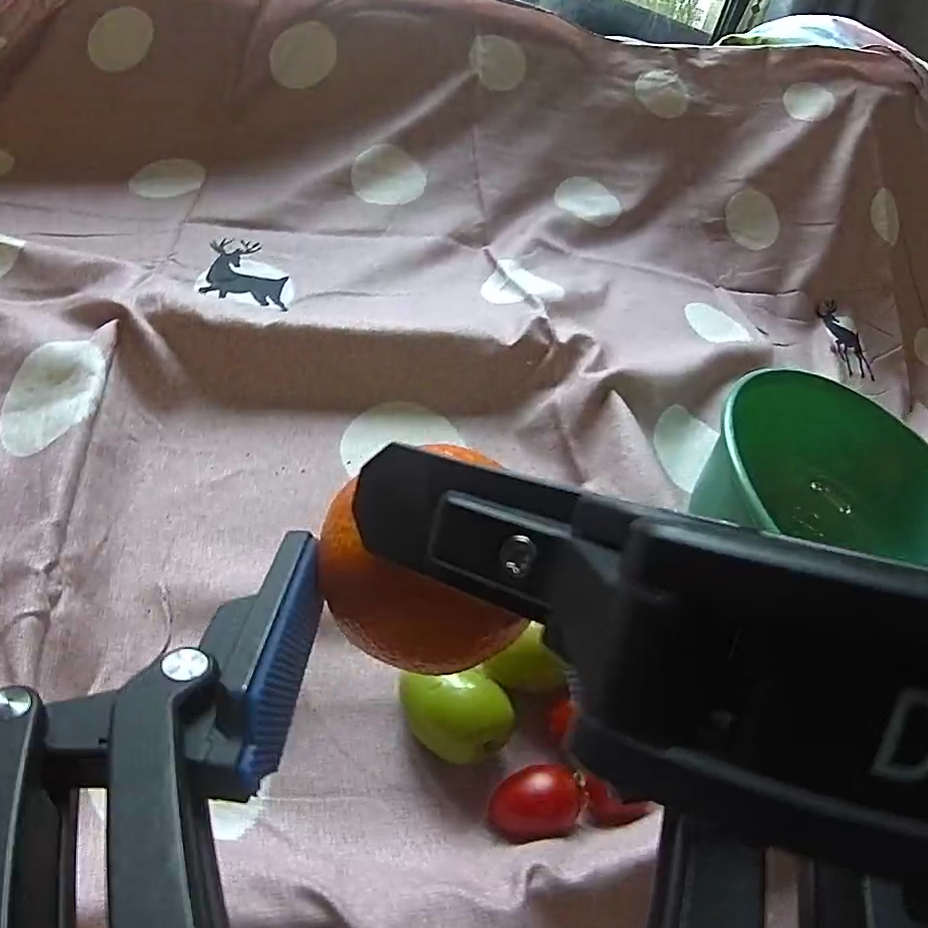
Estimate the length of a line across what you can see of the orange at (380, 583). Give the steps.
Physical size ≈ 3.7 cm
Endpoints: (320, 533), (477, 663)
Size in the image = √((477 − 320)² + (663 − 533)²) = 204 px
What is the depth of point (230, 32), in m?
0.490
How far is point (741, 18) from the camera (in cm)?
105.0
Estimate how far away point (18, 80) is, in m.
0.437
